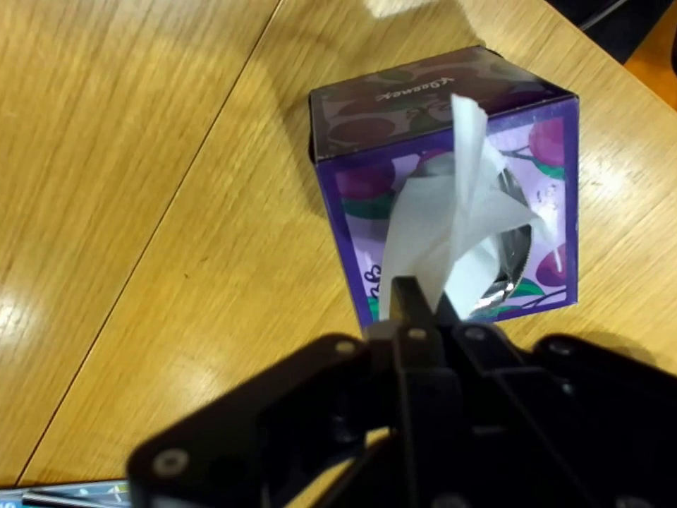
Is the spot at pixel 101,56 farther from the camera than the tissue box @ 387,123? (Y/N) Y
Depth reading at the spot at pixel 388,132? approximately 23.4 cm
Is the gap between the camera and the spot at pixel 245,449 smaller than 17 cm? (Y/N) Y
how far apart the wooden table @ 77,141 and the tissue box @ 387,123 approximately 21.8 cm
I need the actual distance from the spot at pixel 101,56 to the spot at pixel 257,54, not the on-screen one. approximately 9.5 cm
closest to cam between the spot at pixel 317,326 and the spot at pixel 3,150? the spot at pixel 3,150
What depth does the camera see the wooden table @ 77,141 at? approximately 33.8 cm
